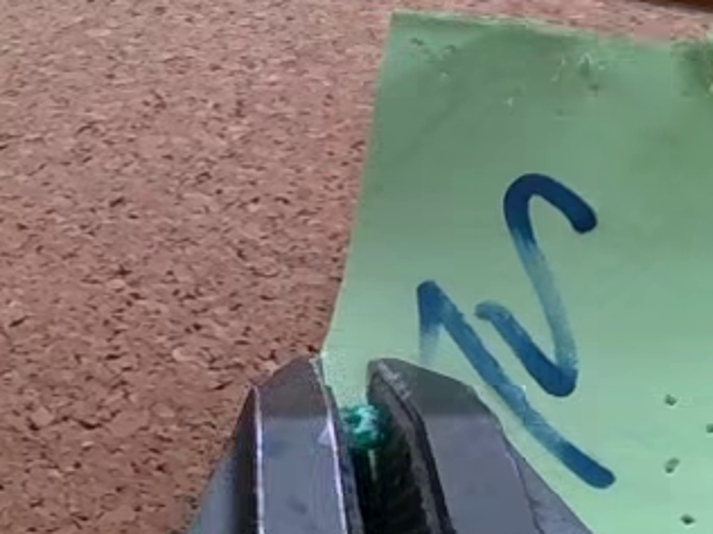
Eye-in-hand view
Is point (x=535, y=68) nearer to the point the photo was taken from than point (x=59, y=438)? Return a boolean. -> False
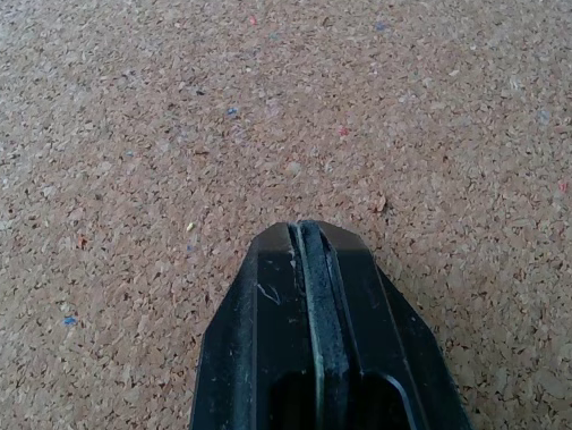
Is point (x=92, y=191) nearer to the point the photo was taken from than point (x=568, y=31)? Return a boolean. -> True
